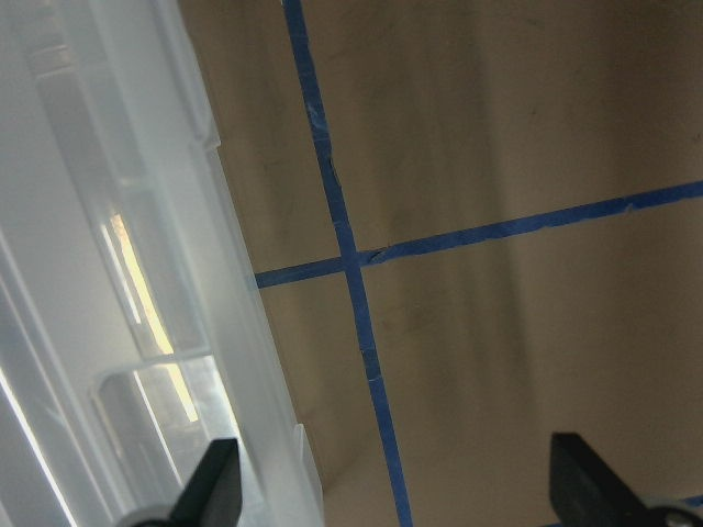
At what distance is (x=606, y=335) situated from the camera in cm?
33.6

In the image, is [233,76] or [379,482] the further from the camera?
[379,482]

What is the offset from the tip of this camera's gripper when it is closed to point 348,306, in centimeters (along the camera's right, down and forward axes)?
(-1.7, -3.0, 16.6)

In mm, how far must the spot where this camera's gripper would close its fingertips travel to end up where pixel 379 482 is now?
228

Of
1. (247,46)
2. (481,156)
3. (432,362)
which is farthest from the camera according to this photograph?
(432,362)

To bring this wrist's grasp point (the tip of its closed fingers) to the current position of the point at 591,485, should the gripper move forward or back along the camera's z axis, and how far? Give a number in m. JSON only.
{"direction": "back", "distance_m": 0.040}

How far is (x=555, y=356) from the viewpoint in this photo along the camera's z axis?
340mm

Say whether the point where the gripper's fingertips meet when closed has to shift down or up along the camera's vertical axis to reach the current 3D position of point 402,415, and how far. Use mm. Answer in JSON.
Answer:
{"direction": "down", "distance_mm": 47}

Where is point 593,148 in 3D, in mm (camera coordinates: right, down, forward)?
(140, -66, 302)

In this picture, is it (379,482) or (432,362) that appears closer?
(432,362)

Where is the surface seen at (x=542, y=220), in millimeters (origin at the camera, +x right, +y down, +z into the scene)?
(114, -25, 313)

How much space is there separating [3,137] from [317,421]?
254 mm

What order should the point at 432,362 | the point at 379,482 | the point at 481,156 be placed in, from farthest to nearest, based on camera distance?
the point at 379,482 → the point at 432,362 → the point at 481,156

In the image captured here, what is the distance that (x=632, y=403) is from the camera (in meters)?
0.352

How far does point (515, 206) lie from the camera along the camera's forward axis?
0.311 meters

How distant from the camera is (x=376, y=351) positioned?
0.335 metres

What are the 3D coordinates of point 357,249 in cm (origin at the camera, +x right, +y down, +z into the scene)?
(0.0, -0.6, 31.6)

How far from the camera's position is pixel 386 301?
0.326 metres

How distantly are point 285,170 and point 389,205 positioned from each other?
2.59 inches

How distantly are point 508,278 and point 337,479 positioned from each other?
0.610 feet

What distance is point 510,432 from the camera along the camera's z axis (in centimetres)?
35.6

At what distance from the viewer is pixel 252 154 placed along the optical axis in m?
0.298

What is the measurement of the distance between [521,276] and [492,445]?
0.126m

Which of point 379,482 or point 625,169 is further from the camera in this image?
point 379,482

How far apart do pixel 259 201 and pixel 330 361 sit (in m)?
0.115

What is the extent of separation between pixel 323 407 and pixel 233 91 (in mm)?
210

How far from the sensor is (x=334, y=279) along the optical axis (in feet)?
1.052
